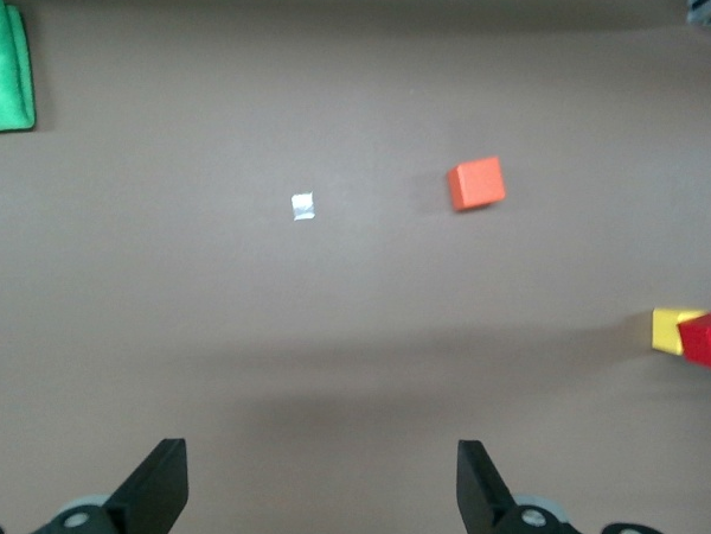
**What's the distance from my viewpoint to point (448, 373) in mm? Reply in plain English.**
Along the camera's viewing axis, point (448, 373) is 589 millimeters out.

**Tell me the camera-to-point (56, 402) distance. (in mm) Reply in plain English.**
The depth of point (56, 402) is 564 millimeters.

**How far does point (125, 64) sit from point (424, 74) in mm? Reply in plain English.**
A string stretched from point (424, 74) to point (125, 64) would measure 368 millimeters.

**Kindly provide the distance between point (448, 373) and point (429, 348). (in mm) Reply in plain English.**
The distance from point (448, 373) to point (429, 348) is 41 millimeters.

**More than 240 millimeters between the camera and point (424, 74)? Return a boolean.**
true

